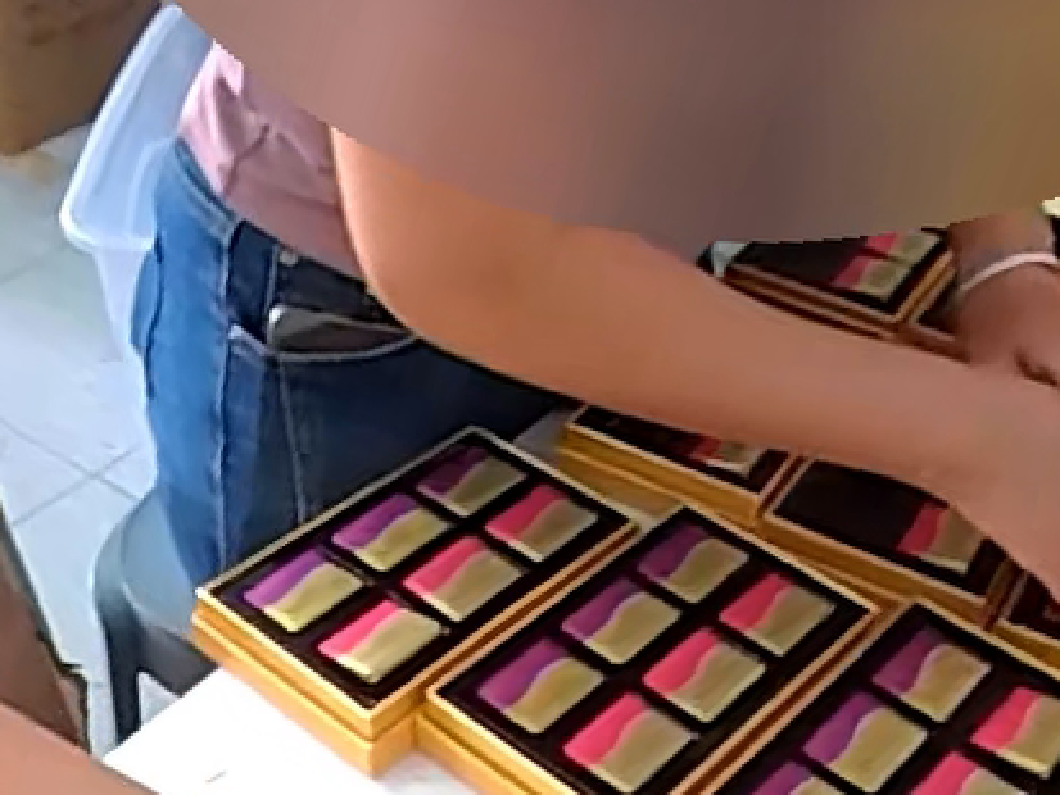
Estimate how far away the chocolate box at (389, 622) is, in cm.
63.2
